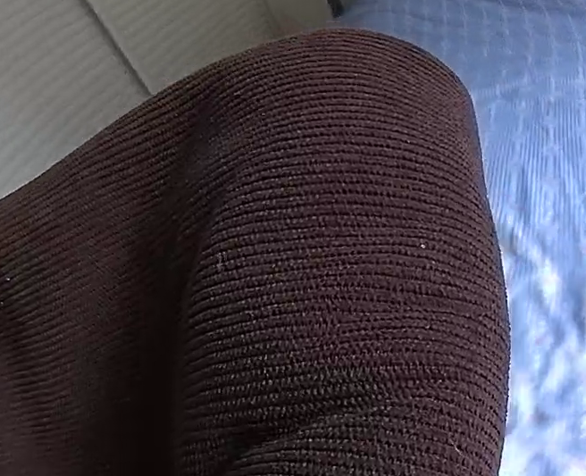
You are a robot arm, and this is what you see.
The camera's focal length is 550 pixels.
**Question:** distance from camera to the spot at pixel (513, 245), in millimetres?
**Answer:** 568 millimetres

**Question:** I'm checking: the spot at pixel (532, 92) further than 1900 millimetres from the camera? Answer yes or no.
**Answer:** No

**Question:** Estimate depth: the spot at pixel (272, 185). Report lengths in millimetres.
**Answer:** 84 millimetres

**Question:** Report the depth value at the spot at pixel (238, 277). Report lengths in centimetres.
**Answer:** 8.0 centimetres

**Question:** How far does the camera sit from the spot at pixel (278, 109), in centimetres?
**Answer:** 9.1 centimetres

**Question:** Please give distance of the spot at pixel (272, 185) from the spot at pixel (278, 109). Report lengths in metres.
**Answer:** 0.015 metres

